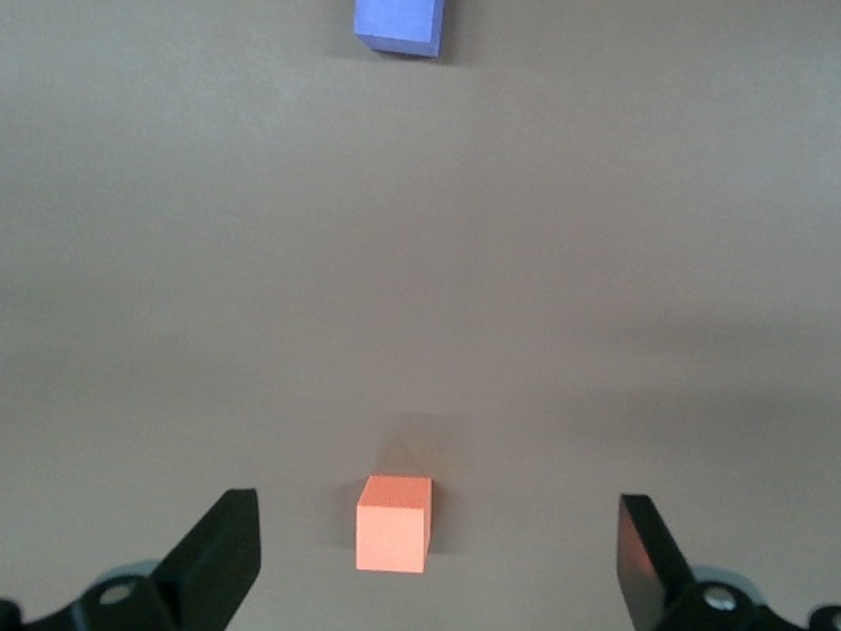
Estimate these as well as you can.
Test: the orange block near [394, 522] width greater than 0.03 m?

yes

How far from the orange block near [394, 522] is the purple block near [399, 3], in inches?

It's about 16.6 in.

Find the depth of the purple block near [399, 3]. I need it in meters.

I'd estimate 0.452 m.

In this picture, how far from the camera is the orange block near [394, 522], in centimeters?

Looks like 53.0 cm.

